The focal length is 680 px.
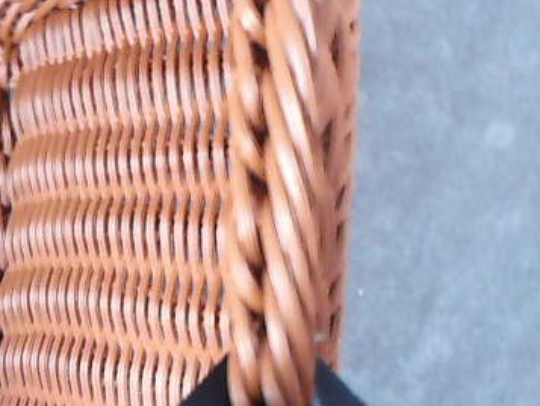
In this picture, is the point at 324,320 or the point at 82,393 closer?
the point at 324,320

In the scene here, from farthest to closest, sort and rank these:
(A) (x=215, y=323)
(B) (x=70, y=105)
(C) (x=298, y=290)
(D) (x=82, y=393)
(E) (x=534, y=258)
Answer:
1. (E) (x=534, y=258)
2. (B) (x=70, y=105)
3. (D) (x=82, y=393)
4. (A) (x=215, y=323)
5. (C) (x=298, y=290)

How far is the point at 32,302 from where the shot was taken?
21.7 centimetres

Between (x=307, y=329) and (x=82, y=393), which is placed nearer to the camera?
(x=307, y=329)

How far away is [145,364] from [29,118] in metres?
0.104

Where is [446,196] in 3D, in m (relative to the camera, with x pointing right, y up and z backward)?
(0.070, 0.003, -0.267)

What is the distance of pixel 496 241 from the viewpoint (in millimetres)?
258

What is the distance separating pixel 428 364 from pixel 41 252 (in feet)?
0.473

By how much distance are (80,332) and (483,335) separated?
14.4cm

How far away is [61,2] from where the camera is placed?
22.5 cm

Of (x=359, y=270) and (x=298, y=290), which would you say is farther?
(x=359, y=270)

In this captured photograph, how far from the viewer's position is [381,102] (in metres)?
0.284

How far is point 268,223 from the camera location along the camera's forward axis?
100 millimetres

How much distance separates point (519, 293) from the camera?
9.87 inches

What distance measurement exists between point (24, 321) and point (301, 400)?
0.142m

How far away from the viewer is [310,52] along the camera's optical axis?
103 millimetres

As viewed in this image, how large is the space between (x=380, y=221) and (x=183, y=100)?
11.0 centimetres

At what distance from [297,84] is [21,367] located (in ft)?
0.517

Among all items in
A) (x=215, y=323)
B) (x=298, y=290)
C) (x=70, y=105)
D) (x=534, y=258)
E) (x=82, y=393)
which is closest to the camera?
(x=298, y=290)

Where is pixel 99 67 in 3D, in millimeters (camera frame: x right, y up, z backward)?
(-53, 42, -216)

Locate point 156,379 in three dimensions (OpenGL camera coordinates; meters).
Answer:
(-0.030, -0.047, -0.178)

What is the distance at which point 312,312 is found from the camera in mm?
99

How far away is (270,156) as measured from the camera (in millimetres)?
102
